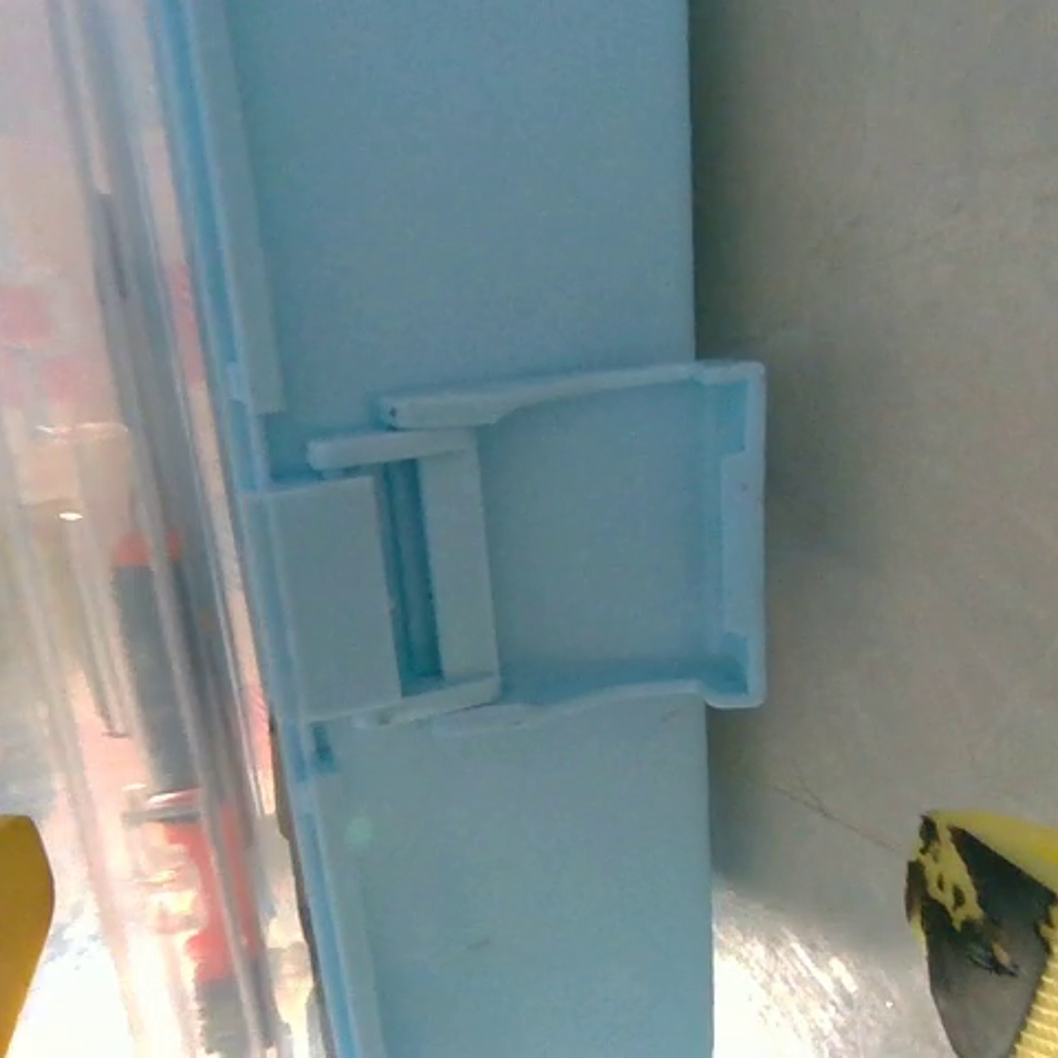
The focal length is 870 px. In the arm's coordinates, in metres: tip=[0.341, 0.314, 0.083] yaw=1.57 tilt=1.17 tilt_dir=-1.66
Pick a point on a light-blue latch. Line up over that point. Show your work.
Light-blue latch: at (523, 552)
Where the gripper would land: (943, 710)
Gap right in the image ≈ -0.026 m
Gap up in the image ≈ 0.023 m
Image right, in the arm's axes = (cos(yaw), sin(yaw)) = (cos(1.57), sin(1.57)) = (0.001, 1.000)
Image up, in the arm's axes = (-sin(yaw), cos(yaw)) = (-1.000, 0.001)
Move = gap right * image right + gap up * image up = -0.026 * (0.001, 1.000) + 0.023 * (-1.000, 0.001) = (-0.023, -0.026) m
Target = tip + move = (0.341, 0.314) + (-0.023, -0.026) = (0.318, 0.288) m
Distance to move = sqrt((-0.023)^2 + (-0.026)^2) = 0.035 m
Lined up before the move (within 0.02 m)? 0.035 >= 0.02, so no
